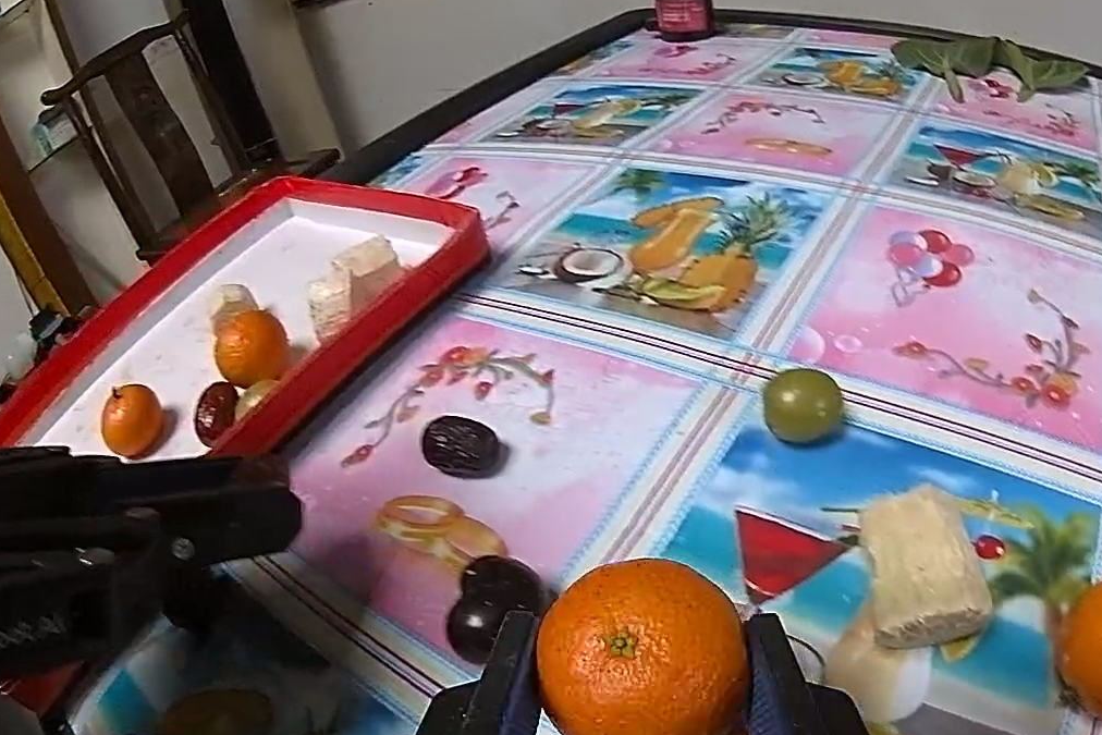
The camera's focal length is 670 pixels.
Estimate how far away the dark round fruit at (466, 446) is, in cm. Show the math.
Actual size ≈ 2.8 cm
Edge pixels: (421, 446), (502, 446)
Size in pixels = 502 − 421 = 81 px
Distance from the camera = focal length × actual size ÷ size in pixels = 670 × 2.8 ÷ 81 = 23.2 cm
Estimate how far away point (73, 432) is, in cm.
27.4
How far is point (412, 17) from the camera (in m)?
1.48
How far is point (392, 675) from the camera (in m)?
0.17
